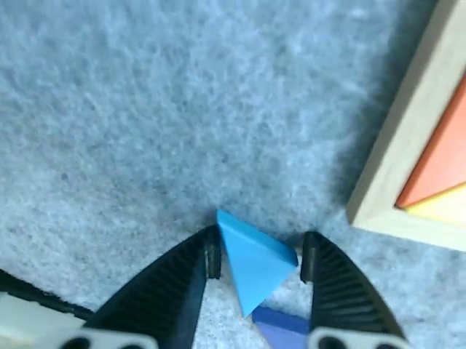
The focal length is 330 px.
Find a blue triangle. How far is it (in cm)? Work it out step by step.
Position in the image: (255, 265)
Endpoints: (229, 263), (291, 246)
Span in the image = √((291 - 229)² + (263 - 246)²) = 64 px
Real span ≈ 2.2 cm
Depth = focal length · real span / span in the image = 330 · 2.2 / 64 = 11.3 cm
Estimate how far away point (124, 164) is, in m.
0.11
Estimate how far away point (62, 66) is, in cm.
9.2
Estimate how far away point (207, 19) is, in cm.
8.0
